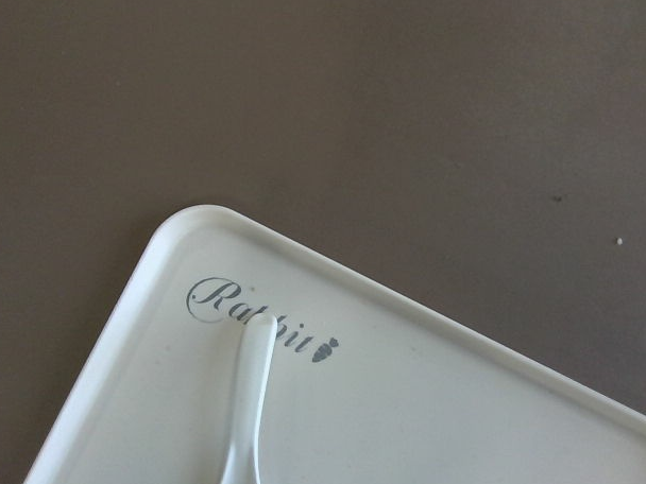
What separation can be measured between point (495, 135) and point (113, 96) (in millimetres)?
226

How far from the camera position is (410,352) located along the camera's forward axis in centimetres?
25.9

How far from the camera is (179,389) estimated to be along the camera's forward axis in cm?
27.1

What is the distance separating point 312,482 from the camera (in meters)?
0.257

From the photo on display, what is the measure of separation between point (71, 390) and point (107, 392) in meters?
0.018

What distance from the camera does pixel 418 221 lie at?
0.269 meters

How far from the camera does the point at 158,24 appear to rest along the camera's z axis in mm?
301

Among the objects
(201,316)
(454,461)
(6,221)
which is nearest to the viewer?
(454,461)

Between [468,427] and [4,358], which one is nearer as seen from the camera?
[468,427]

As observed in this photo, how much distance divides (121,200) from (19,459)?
158mm

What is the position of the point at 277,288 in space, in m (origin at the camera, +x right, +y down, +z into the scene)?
(-0.025, 0.026, 0.271)

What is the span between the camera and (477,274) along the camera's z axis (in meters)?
0.262

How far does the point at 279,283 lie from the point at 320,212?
0.150 ft

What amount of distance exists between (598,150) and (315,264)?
0.164 m

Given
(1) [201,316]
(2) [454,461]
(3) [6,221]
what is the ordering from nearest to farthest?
(2) [454,461] < (1) [201,316] < (3) [6,221]

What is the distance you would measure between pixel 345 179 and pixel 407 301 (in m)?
0.076

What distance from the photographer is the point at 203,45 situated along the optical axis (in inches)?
11.64

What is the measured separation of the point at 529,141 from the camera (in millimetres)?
267

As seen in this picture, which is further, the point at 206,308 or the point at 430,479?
the point at 206,308

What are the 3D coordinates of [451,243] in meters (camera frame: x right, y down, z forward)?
(0.069, 0.001, 0.265)

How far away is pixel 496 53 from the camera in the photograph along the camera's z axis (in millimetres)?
275

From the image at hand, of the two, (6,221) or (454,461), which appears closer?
(454,461)

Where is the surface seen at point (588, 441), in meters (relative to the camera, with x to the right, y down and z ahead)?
(0.133, 0.100, 0.244)
